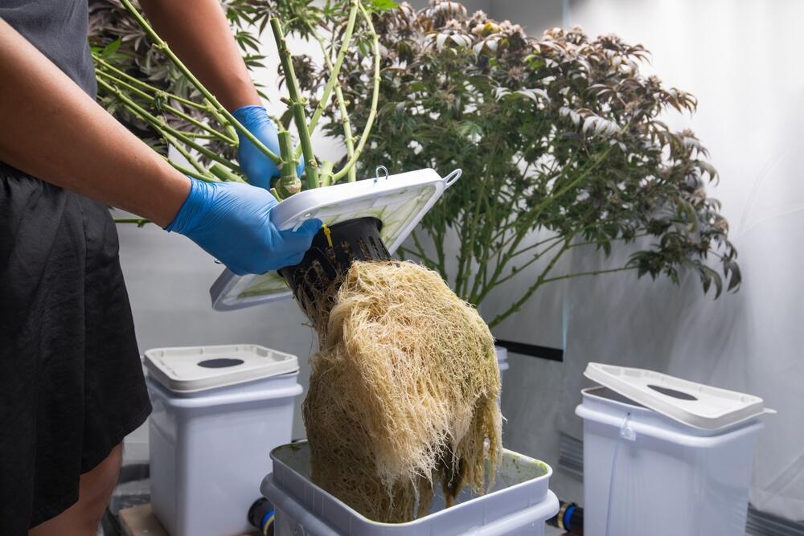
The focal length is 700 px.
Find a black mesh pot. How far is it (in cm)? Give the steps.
Position in the image: (334, 258)
Endpoints: (292, 290), (381, 222)
Apparent span = √((381 - 292)² + (290 - 222)²) = 112 px
Actual span ≈ 13.7 cm
Distance = focal length × actual span / apparent span = 700 × 13.7 / 112 = 85.6 cm
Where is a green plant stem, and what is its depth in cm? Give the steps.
Position in the image: (297, 105)
Endpoints: (274, 17), (316, 187)
Apparent span = √((316 - 274)² + (187 - 17)²) = 175 px
Actual span ≈ 22.4 cm
Distance = focal length × actual span / apparent span = 700 × 22.4 / 175 = 89.6 cm
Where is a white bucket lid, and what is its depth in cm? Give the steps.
Position in the image: (337, 209)
Endpoints: (209, 293), (460, 170)
Apparent span = √((460 - 209)² + (293 - 170)²) = 280 px
Actual span ≈ 33.1 cm
Distance = focal length × actual span / apparent span = 700 × 33.1 / 280 = 82.8 cm
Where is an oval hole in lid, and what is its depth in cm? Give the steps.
Position in the image: (673, 393)
Endpoints: (648, 386), (697, 398)
Apparent span = √((697 - 648)² + (398 - 386)²) = 50 px
Actual span ≈ 9.7 cm
Distance = focal length × actual span / apparent span = 700 × 9.7 / 50 = 135.8 cm
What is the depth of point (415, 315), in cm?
79.2
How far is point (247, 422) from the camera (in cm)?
138.8
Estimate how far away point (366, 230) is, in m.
0.86
